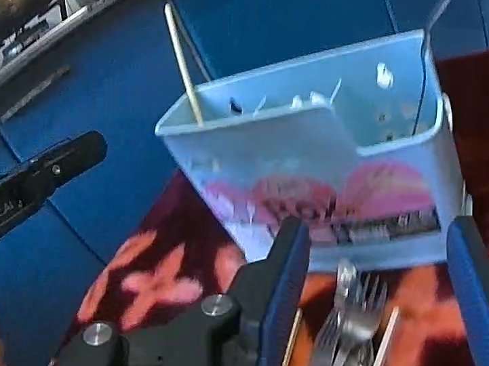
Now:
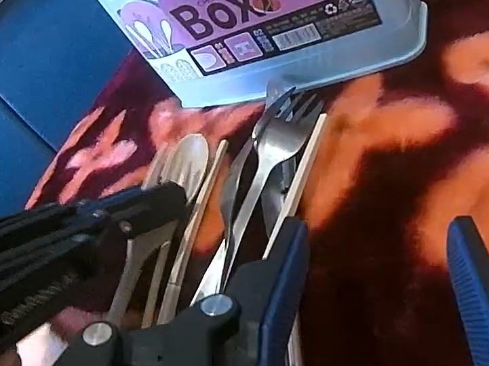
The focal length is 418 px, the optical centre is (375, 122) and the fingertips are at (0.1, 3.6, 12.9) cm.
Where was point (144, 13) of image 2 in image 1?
[231, 192]
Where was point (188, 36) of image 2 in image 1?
[271, 218]
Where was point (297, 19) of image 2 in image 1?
[373, 223]
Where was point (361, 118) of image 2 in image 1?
[423, 310]
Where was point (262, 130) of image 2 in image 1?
[343, 315]
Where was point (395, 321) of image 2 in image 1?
out of view
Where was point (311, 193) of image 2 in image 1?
out of view
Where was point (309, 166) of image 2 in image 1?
[386, 351]
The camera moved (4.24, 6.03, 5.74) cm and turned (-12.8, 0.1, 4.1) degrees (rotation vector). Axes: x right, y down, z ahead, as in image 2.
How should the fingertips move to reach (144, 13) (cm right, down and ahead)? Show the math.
In image 1: (231, 192)
Lens distortion: too large to triangulate
Estimated depth ~ 22.1 cm
Right of the camera ~ -14.2 cm
Down from the camera ~ -6.7 cm
Offset = (right, down, depth) - fingertips = (-14.2, -6.7, 22.1) - (0.1, 3.6, 12.9) = (-14.3, -10.3, 9.2) cm
Between the fingers? no
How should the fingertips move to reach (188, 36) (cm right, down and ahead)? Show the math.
In image 1: (271, 218)
Lens distortion: too large to triangulate
Estimated depth ~ 23.1 cm
Right of the camera ~ -11.4 cm
Down from the camera ~ -5.2 cm
Offset = (right, down, depth) - fingertips = (-11.4, -5.2, 23.1) - (0.1, 3.6, 12.9) = (-11.5, -8.8, 10.2) cm
Between the fingers? no
